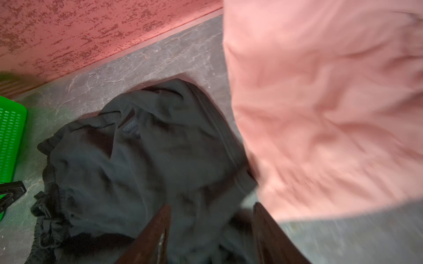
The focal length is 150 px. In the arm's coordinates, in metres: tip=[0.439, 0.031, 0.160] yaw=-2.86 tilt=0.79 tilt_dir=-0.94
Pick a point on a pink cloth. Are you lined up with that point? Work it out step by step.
Pink cloth: at (320, 102)
Spot straight below the gripper: (234, 190)
Gap right in the image ≈ 0.114 m
Gap up in the image ≈ 0.100 m
Image right, in the arm's axes = (cos(yaw), sin(yaw)) = (cos(-2.86), sin(-2.86)) = (-0.961, -0.278)
Image up, in the arm's axes = (-sin(yaw), cos(yaw)) = (0.278, -0.961)
Move = gap right × image right + gap up × image up = 0.114 × (-0.961, -0.278) + 0.100 × (0.278, -0.961) = (-0.082, -0.128) m
Goal = tip + move = (0.439, 0.031) + (-0.082, -0.128) = (0.357, -0.097) m
Distance to move = √((-0.082)² + (-0.128)²) = 0.152 m
Lined up (within 0.02 m)? 0.152 ≥ 0.02, so no
